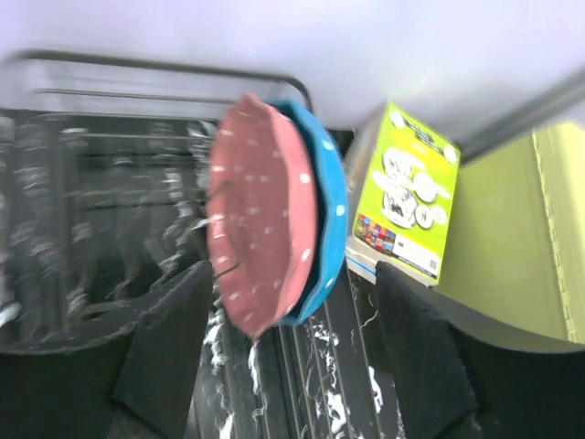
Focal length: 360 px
Operator: Distance of point 463,189 from the lens in millimeters? Use a full sentence.
Robot: The range from the camera to point 463,189 is 467 mm.
Operator: I'm checking: point 292,263 further than 510 mm from the camera? True or false?
Robot: false
Operator: Tell me which of point 412,315 and point 170,231 is more distant from the lens. Use a full sentence.
Robot: In this photo, of point 412,315 and point 170,231, the more distant one is point 170,231.
Operator: So which is further, point 136,304 or point 294,135? Use a full sentence.
Robot: Of point 136,304 and point 294,135, the camera is farther from point 294,135.
Operator: i need the depth for point 412,14
Report lengths in millimeters. Use a full sentence.
Robot: In this image, the depth of point 412,14 is roughly 318 mm.
